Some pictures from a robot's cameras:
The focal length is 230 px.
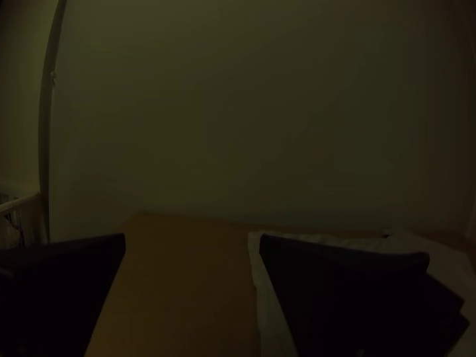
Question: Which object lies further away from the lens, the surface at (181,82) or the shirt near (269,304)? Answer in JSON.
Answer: {"result": "surface at (181,82)"}

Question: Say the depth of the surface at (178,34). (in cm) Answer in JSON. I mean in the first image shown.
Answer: {"result_cm": 50.8}

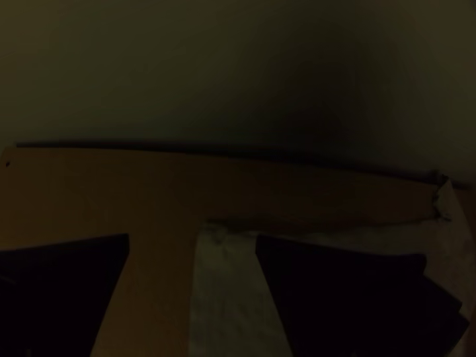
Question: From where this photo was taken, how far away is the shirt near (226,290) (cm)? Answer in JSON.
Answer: {"result_cm": 18.4}

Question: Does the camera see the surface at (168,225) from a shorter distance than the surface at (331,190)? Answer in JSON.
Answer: {"result": true}

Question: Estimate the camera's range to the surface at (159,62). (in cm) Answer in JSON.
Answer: {"result_cm": 16.8}

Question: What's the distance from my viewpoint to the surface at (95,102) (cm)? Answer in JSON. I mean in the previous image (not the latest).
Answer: {"result_cm": 53.1}

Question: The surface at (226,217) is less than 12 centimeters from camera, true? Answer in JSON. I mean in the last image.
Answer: {"result": false}

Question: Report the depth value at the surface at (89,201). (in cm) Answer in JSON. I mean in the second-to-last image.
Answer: {"result_cm": 58.3}

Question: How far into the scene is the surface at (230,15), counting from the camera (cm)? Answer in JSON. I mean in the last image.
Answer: {"result_cm": 14.0}

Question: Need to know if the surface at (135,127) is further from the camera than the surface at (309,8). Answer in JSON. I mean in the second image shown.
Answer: {"result": true}

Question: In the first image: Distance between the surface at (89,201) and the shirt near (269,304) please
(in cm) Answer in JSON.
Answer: {"result_cm": 59.4}

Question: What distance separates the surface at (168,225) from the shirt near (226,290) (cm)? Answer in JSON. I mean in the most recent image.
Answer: {"result_cm": 8.1}

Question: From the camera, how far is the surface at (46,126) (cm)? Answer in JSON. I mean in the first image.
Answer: {"result_cm": 54.2}

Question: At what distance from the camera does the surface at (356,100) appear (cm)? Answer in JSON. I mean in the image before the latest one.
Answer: {"result_cm": 55.4}

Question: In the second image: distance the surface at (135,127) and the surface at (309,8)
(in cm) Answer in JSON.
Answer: {"result_cm": 21.6}

